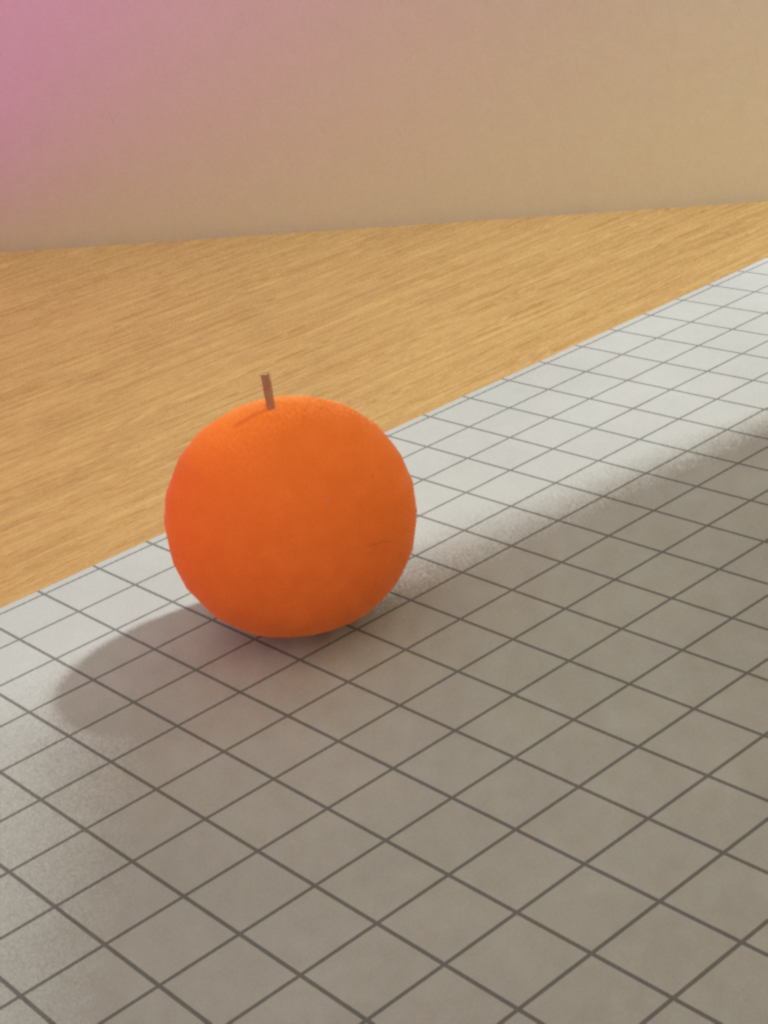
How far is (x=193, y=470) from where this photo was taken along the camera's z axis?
45.0 centimetres

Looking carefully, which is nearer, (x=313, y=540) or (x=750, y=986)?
(x=750, y=986)

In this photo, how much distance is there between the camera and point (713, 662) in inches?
16.87

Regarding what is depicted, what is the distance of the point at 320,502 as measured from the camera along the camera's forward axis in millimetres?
437

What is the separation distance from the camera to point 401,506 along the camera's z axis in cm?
45.4

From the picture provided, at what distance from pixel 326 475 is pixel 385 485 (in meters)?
0.019

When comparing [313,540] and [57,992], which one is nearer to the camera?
[57,992]

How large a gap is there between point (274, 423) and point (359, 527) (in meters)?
0.037

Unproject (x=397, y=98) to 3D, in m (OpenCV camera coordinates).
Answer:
(0.028, -0.860, 3.481)

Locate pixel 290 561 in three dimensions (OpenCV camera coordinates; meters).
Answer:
(-0.024, 0.013, 0.438)

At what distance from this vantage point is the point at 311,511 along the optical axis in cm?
43.7

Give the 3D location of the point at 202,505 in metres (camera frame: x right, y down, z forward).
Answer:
(-0.048, -0.002, 0.444)

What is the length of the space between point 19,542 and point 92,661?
1877mm

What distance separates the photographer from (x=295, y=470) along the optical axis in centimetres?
43.9

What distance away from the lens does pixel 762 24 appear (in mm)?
3212

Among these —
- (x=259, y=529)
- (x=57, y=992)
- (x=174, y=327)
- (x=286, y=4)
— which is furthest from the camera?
(x=286, y=4)

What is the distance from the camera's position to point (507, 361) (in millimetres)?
2700

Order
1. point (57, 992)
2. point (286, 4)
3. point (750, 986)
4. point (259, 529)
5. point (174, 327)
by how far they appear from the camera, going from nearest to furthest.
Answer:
point (750, 986) → point (57, 992) → point (259, 529) → point (174, 327) → point (286, 4)

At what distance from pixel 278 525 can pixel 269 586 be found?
0.056 feet

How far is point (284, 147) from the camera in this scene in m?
3.599

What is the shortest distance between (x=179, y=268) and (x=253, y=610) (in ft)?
10.387
